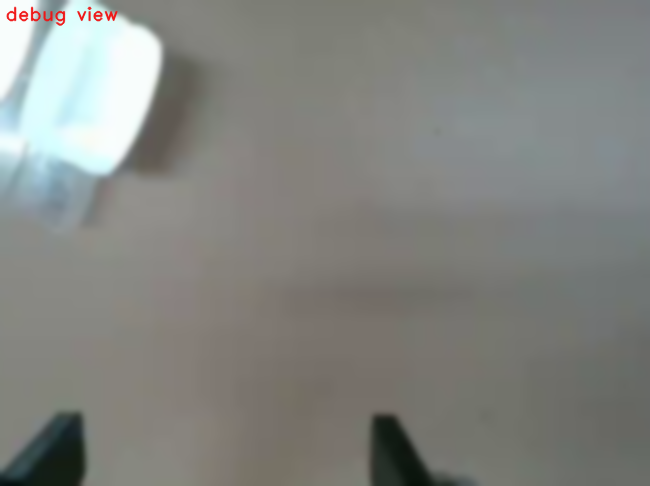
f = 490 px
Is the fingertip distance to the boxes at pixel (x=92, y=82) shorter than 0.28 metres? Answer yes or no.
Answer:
no
